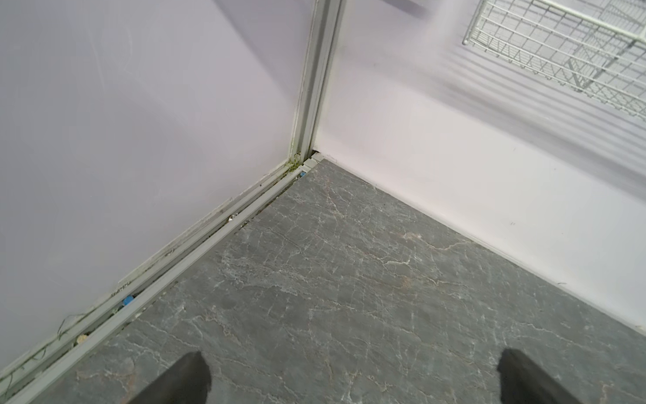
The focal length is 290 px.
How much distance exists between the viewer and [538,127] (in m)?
0.403

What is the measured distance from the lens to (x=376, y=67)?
473 mm

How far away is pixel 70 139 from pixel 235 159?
0.199 m

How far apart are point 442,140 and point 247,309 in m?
0.376

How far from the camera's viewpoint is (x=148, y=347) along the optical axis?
27.7 centimetres

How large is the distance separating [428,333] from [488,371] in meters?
0.075

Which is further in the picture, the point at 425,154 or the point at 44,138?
the point at 425,154

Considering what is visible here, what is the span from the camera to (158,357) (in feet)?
0.896

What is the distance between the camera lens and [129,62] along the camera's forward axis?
245 mm

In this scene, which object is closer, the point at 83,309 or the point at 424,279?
the point at 83,309

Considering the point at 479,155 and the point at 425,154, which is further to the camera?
the point at 425,154

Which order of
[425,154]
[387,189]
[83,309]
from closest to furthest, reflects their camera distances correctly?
[83,309] < [425,154] < [387,189]

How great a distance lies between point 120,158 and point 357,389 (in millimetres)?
296

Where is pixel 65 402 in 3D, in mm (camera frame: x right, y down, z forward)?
(-195, 142, 241)

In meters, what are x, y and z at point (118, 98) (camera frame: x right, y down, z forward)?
(-0.162, -0.077, 0.250)

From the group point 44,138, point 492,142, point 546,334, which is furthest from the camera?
point 492,142

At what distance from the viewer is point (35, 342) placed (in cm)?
28.8

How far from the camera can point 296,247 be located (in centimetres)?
39.4

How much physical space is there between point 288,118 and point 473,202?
1.132ft

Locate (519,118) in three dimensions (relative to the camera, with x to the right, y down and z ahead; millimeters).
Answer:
(289, -114, 410)

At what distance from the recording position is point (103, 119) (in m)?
0.248

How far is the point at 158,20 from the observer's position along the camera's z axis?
0.817 feet

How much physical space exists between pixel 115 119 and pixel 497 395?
44.7 centimetres
